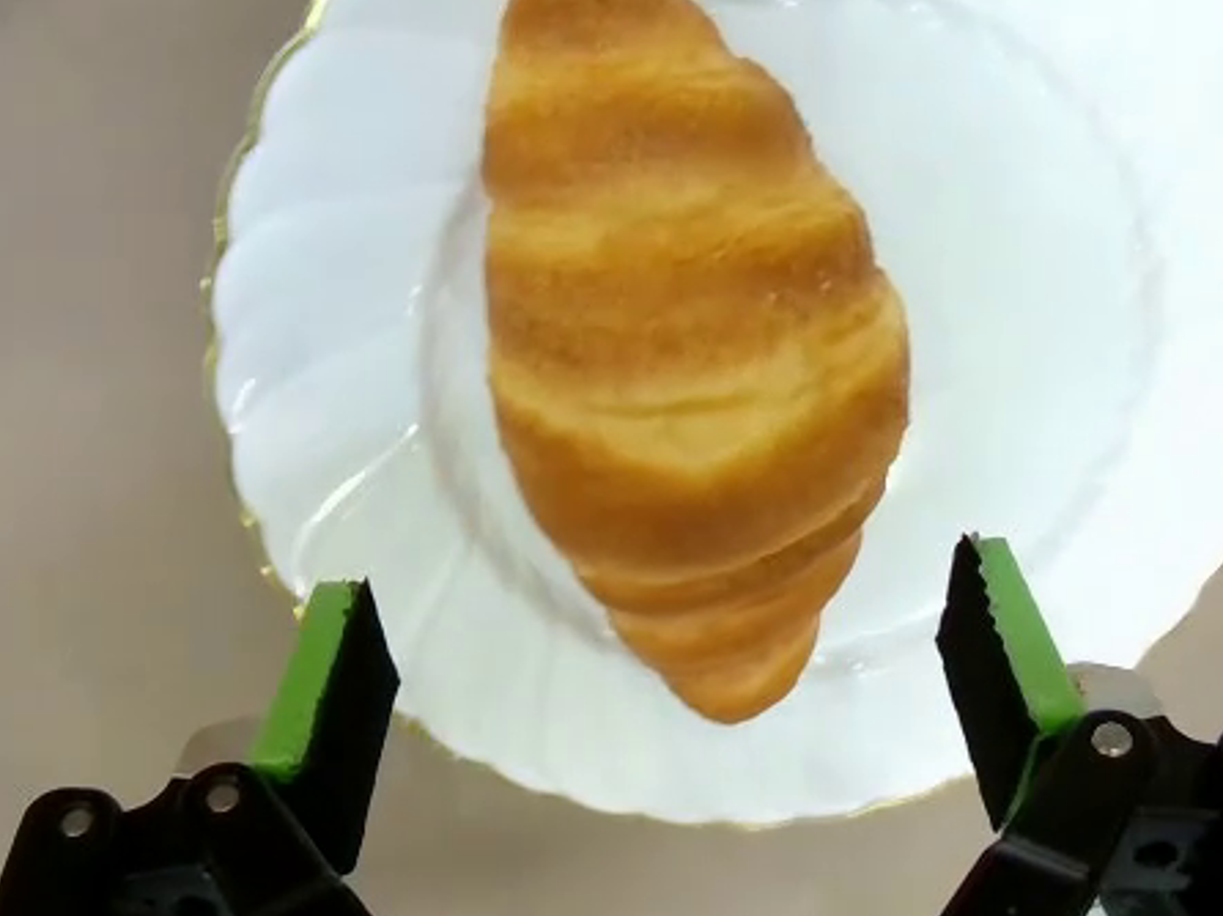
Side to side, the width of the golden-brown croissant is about seven centimetres.
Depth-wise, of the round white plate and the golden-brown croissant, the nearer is the golden-brown croissant.
